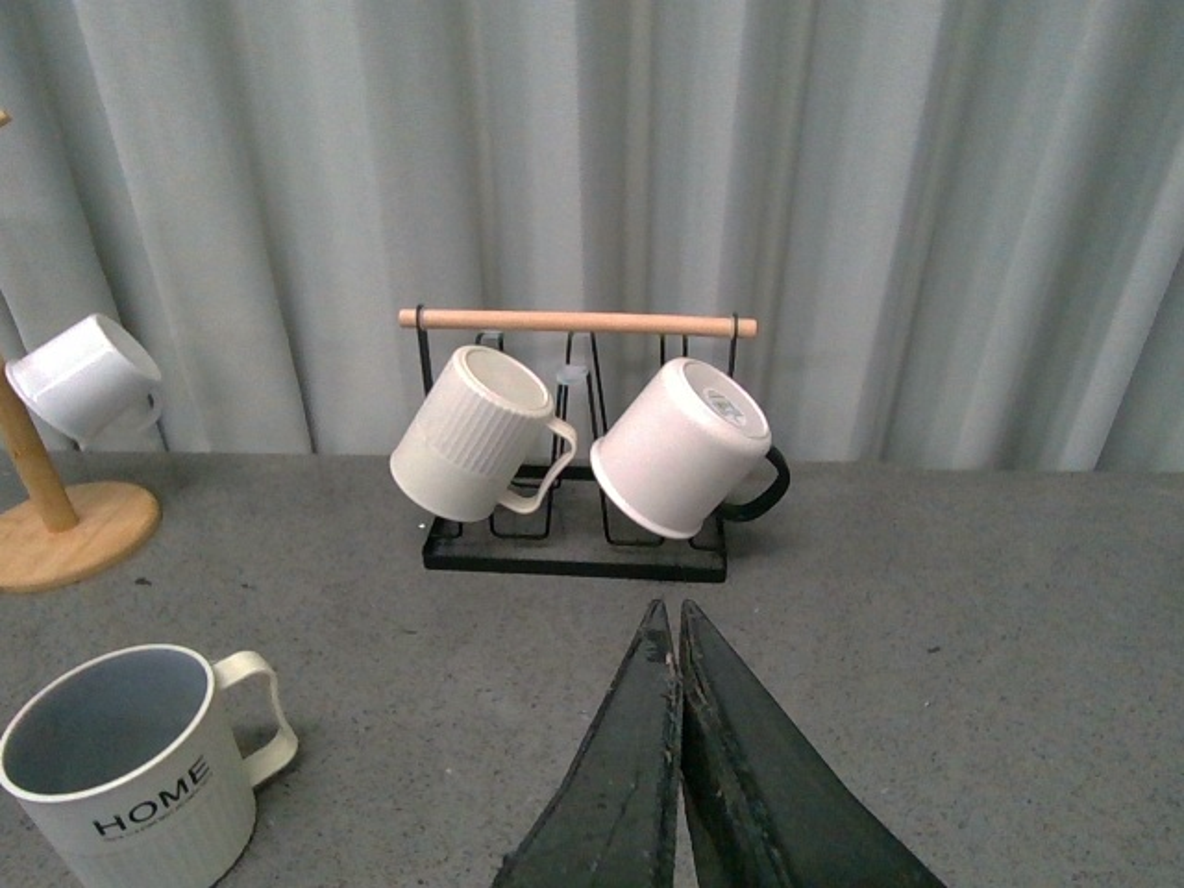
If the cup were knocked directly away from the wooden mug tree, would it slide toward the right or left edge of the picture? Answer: right
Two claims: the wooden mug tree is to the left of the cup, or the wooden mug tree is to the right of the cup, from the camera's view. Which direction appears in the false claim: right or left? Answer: right
